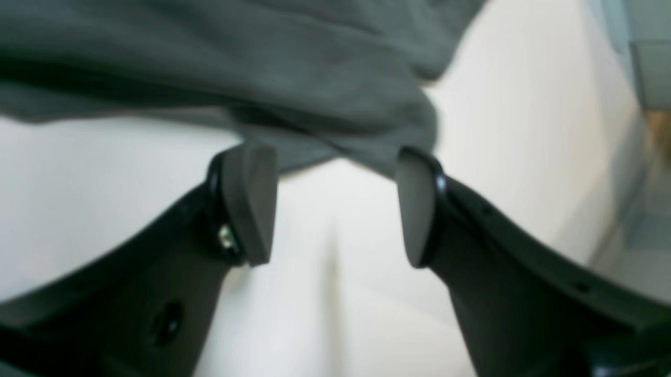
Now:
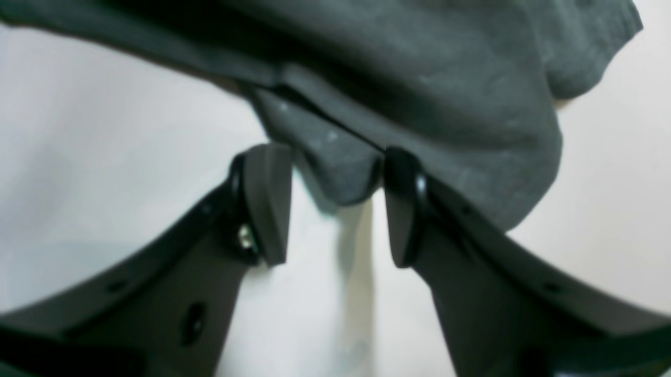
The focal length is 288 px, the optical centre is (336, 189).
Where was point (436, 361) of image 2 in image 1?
[275, 285]
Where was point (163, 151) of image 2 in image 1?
out of view
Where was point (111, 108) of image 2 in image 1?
out of view
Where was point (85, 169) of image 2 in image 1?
out of view
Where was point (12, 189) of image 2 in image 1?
out of view
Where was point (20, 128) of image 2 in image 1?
out of view
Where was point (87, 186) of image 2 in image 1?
out of view
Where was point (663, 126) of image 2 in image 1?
[455, 68]
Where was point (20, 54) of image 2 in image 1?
out of view
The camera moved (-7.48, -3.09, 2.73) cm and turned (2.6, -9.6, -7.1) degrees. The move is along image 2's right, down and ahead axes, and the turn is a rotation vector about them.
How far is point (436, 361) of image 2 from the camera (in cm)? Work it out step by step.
In image 1: (275, 285)
Lens distortion: small
Corrected for the turn = (275, 285) rotated by (-2.6, 9.6, 7.1) degrees = (311, 292)
Parallax in x = 311 - 436 = -125 px
Pixels from centre = 311 - 336 = -25 px
Depth = (focal length · move right - pixels from centre · move ahead) / parallax = (288 · (-7.48) - (-25) · 2.73) / (-125) = (-2154.24 - (-68.25)) / (-125) = -2085.99 / (-125) = 16.7 cm
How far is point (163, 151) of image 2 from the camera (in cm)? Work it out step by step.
In image 1: out of view, so can't triangulate
Estimated depth ≈ 11.0 cm
